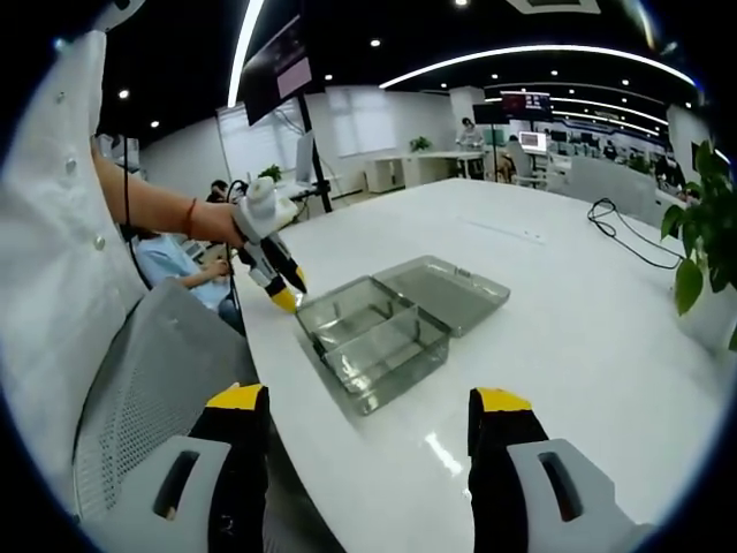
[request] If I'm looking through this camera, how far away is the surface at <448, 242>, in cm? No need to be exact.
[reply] 50 centimetres
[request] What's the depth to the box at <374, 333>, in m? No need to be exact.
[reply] 0.24 metres
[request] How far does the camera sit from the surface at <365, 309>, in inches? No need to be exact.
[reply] 14 inches
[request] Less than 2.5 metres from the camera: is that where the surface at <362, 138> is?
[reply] no
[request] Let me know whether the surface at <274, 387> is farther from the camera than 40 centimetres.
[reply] no
